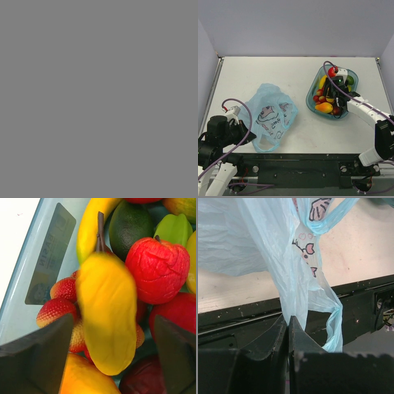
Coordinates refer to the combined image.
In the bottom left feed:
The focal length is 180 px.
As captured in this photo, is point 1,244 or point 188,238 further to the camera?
point 1,244

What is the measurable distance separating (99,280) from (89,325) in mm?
41

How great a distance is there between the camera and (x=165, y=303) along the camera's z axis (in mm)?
185

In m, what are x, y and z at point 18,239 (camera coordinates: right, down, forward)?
(-0.127, -0.091, 0.297)

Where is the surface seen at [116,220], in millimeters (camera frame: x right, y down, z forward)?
(23, -91, 212)

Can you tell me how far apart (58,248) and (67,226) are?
0.100ft

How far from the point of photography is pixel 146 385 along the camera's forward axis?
177 millimetres

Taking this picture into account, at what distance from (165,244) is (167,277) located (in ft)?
0.096

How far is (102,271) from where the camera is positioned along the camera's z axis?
0.155m

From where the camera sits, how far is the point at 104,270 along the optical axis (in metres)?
0.155

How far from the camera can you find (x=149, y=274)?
0.516 feet

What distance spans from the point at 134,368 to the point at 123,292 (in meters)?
0.094

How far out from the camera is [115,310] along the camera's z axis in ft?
0.511

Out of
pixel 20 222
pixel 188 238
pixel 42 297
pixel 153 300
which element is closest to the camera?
pixel 153 300

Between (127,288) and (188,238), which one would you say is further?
(188,238)

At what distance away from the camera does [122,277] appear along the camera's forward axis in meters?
0.156

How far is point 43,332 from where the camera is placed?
0.333 feet
